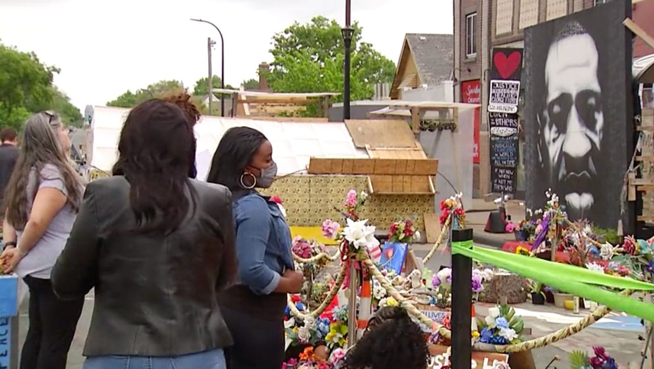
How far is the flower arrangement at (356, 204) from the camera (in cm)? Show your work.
Edge pixels: (363, 190), (350, 218)
True size ≈ 31.5 cm
Apparent size = √((363 - 350)² + (218 - 190)²) = 31 px
Focal length ≈ 810 px
Depth = focal length × true size / apparent size = 810 × 31.5 / 31 = 823.1 cm
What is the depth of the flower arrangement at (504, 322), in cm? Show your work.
Edge pixels: (478, 324), (524, 324)
True size ≈ 26.0 cm
Apparent size = 524 - 478 = 46 px
Depth = focal length × true size / apparent size = 810 × 26.0 / 46 = 457.8 cm
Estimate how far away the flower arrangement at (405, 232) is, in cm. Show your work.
Edge pixels: (387, 234), (420, 234)
True size ≈ 32.5 cm
Apparent size = 420 - 387 = 33 px
Depth = focal length × true size / apparent size = 810 × 32.5 / 33 = 797.7 cm
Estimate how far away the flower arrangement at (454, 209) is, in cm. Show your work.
Edge pixels: (456, 193), (456, 228)
True size ≈ 32.8 cm
Apparent size = 228 - 193 = 35 px
Depth = focal length × true size / apparent size = 810 × 32.8 / 35 = 759.1 cm
